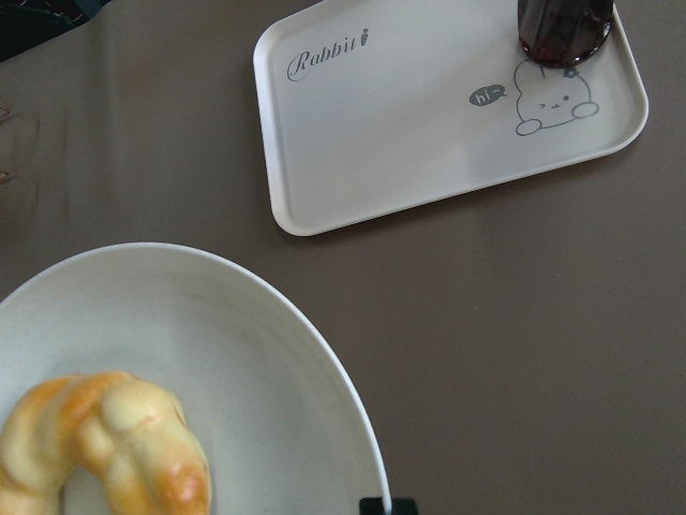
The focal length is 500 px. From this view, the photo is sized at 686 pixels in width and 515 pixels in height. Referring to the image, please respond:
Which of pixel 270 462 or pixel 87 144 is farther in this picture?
pixel 87 144

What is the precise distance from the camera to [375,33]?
453mm

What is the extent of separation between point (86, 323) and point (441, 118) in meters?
0.314

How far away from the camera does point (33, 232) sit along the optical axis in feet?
1.918

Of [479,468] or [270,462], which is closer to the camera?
[270,462]

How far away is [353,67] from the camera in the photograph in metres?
0.456

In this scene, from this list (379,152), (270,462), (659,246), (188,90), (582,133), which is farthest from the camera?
(188,90)

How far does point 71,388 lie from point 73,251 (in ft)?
1.369

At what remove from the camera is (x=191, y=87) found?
0.530 m

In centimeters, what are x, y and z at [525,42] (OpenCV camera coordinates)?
(13.8, -16.2, 37.5)

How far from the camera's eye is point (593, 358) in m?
0.343

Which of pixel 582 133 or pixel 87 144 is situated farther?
pixel 87 144

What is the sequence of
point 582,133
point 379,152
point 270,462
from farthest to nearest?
point 379,152 → point 582,133 → point 270,462

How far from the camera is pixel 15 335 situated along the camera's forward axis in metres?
0.209

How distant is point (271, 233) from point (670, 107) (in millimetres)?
329

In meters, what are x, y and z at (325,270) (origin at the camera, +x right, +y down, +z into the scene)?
(-0.017, 0.013, 0.432)

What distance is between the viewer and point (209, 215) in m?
0.491

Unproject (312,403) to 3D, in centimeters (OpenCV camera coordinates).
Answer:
(-1.2, 5.4, 18.2)

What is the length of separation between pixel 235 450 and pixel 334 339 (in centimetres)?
22.0

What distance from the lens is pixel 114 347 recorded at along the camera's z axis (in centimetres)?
21.3

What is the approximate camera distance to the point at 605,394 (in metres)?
0.337

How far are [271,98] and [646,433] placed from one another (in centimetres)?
41.4

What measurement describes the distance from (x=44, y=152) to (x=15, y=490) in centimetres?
52.5
